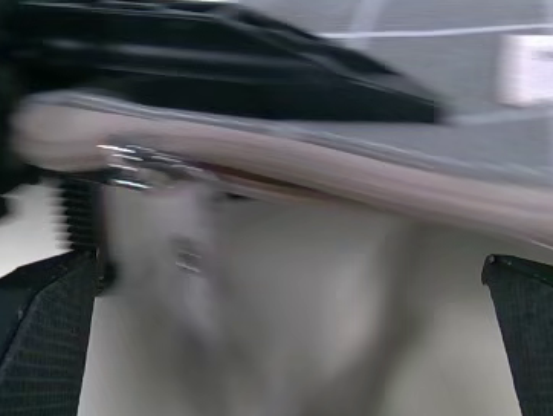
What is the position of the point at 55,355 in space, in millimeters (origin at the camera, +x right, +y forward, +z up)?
(-29, 76, -19)

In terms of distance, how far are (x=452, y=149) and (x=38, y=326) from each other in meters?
0.067

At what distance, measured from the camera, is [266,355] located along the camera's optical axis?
13.6 cm

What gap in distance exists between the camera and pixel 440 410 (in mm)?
120

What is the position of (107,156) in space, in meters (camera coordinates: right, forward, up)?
(-0.027, 0.095, 0.008)

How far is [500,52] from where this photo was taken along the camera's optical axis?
0.421 feet

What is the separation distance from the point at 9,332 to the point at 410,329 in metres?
0.090

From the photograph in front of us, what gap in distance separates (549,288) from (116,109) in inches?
2.75

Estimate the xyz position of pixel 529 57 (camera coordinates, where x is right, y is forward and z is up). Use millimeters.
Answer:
(51, 128, 31)

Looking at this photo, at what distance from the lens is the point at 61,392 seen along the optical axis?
7.7cm

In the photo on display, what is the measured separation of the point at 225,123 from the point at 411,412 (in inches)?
2.74

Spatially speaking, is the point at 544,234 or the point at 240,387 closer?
the point at 544,234

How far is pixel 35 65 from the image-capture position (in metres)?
0.102

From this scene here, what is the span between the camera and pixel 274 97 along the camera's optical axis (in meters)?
0.102

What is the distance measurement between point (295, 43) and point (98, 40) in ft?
0.112

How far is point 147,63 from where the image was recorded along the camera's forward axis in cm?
10.3

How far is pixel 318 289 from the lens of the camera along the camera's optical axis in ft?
0.467

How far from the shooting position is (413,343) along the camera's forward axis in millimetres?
131

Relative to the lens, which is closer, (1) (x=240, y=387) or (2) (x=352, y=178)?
(2) (x=352, y=178)
